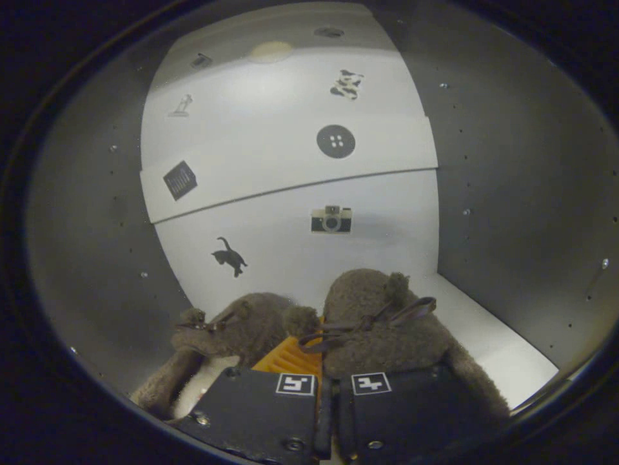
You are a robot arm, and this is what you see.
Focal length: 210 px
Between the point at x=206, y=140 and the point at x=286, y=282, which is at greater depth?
The point at x=286, y=282.

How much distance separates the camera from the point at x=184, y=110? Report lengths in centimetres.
Around 16.6 centimeters.

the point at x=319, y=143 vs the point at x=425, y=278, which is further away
The point at x=425, y=278.

